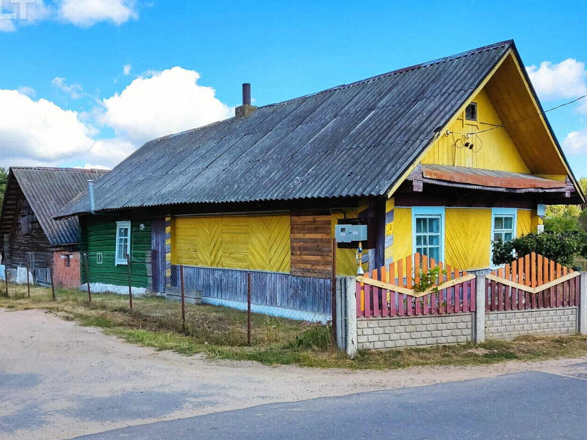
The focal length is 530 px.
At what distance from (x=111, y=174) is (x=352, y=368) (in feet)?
60.2

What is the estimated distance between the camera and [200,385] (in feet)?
22.7

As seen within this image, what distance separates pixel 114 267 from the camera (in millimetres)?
19177

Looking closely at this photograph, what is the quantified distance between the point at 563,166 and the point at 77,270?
704 inches

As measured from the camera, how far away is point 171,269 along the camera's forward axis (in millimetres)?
16149

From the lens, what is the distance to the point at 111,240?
1945 cm

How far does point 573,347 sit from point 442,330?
2417 millimetres

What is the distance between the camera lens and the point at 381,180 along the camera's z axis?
10080 mm

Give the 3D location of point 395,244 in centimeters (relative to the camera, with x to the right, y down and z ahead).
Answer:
(210, 50, 1119)

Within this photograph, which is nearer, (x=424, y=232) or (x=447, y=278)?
(x=447, y=278)

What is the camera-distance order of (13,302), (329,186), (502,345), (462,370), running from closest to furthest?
(462,370), (502,345), (329,186), (13,302)

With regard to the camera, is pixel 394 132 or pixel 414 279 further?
pixel 394 132

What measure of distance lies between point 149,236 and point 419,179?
9894 millimetres

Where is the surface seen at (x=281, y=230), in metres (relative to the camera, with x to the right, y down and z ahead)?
(-0.30, 0.26, 12.87)

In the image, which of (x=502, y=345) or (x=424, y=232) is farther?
(x=424, y=232)

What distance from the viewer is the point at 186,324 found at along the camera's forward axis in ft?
34.7

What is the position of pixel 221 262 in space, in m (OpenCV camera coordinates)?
(-1.96, 1.15, 14.48)

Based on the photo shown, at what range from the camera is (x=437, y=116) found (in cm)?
1147

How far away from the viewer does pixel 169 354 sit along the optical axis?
885 cm

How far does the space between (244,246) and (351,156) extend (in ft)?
12.4

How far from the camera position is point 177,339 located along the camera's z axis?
384 inches

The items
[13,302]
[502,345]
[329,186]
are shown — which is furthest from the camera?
[13,302]

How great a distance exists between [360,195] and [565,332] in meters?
4.55
